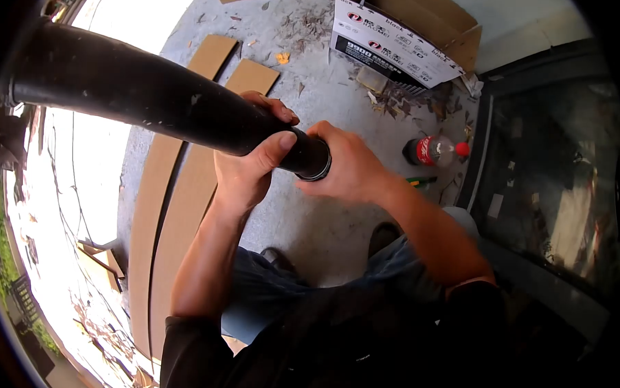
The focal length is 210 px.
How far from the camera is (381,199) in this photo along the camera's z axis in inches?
11.05

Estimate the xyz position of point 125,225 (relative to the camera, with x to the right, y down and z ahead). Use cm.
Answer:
(-87.5, 15.2, 71.6)

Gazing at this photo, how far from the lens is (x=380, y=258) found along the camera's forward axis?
0.624 metres

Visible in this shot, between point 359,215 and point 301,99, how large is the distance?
0.436m

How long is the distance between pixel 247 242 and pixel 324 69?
26.11 inches

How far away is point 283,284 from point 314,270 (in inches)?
12.16

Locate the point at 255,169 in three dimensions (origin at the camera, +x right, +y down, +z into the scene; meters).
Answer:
(-0.047, -0.021, 0.180)

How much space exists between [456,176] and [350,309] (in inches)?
27.51

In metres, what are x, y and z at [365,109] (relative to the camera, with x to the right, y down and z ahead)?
(0.188, -0.289, 0.668)

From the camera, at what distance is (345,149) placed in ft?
0.861

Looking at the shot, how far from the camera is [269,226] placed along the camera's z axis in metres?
0.716

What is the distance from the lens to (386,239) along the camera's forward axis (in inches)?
27.76

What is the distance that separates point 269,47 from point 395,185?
67.2 centimetres

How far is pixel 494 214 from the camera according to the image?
50.3 centimetres

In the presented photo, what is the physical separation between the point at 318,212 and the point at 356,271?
28.1cm

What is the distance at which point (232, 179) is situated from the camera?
0.647 ft

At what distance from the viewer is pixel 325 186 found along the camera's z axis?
28.7 cm

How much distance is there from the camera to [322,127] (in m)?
0.276
